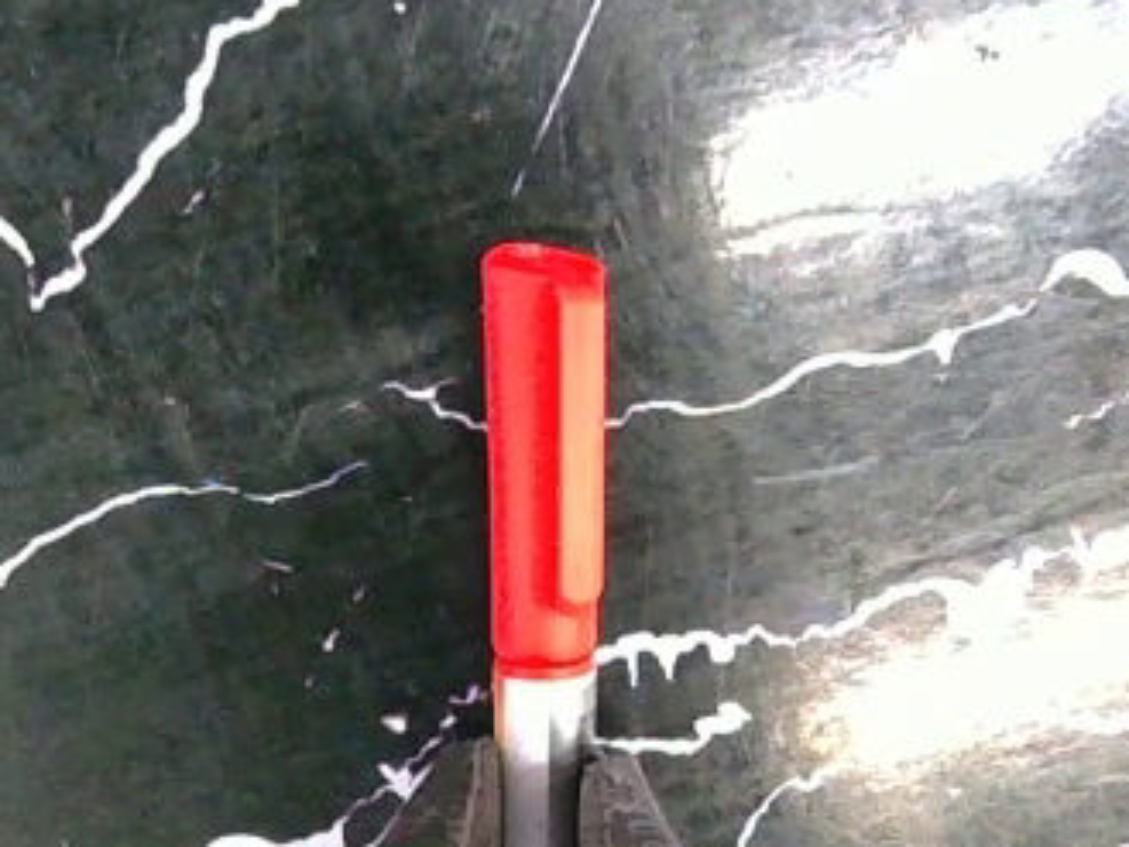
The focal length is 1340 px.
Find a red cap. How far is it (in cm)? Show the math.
Location: (543, 313)
Opposite edges: (543, 245), (543, 673)
Apparent span = 673 − 245 = 428 px
Actual span ≈ 4.3 cm
Depth = focal length × actual span ÷ apparent span = 1340 × 4.3 ÷ 428 = 13.5 cm
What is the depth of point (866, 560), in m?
0.146
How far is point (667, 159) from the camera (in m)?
0.135
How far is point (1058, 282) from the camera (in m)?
0.138
